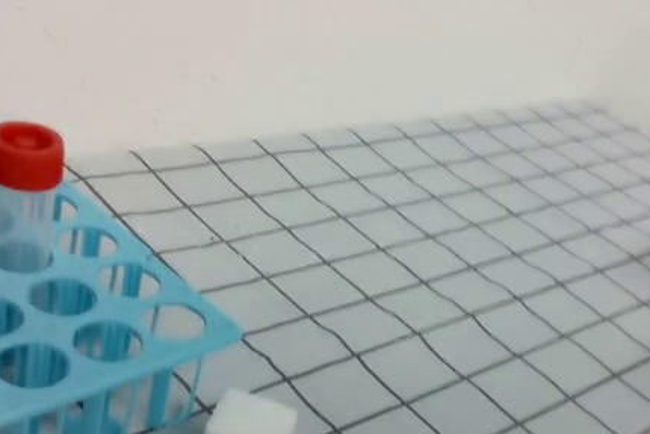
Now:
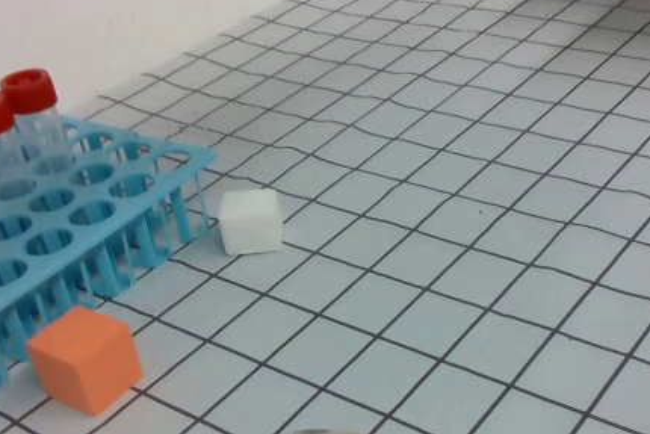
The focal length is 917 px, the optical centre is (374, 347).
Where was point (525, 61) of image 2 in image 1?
[642, 334]
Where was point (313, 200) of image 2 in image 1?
[338, 431]
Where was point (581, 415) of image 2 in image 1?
out of view
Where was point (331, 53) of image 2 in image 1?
[421, 218]
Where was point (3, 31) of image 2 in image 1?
[54, 37]
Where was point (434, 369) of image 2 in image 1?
out of view
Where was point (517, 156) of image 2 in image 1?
out of view
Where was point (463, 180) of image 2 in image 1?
out of view
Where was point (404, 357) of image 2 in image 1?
out of view
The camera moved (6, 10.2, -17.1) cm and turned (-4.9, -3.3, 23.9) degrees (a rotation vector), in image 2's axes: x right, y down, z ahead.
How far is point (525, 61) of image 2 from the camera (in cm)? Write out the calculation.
Same point in image 1: (642, 334)
Lens distortion: small
Corrected for the turn = (642, 334) rotated by (4.9, 3.3, -23.9) degrees = (656, 135)
Disparity in x = 656 - 525 = 131 px
Pixels from centre = 656 - 374 = 282 px
Depth = (focal length * move right - pixels from centre * move ahead) / disparity = (917 * 6 - 282 * (-17.1)) / 131 = (5502 - (-4822.2)) / 131 = 10324.2 / 131 = 78.8 cm
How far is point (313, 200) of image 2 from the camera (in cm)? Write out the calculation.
Same point in image 1: (338, 431)
Lens distortion: small
Corrected for the turn = (338, 431) rotated by (4.9, 3.3, -23.9) degrees = (410, 351)
Disparity in y = 351 - 200 = 151 px
Pixels from centre = 351 - 347 = 4 px
Depth = (focal length * move down - pixels from centre * move ahead) / disparity = (917 * 10.2 - 4 * (-17.1)) / 151 = (9353.4 - (-68.4)) / 151 = 9421.8 / 151 = 62.4 cm
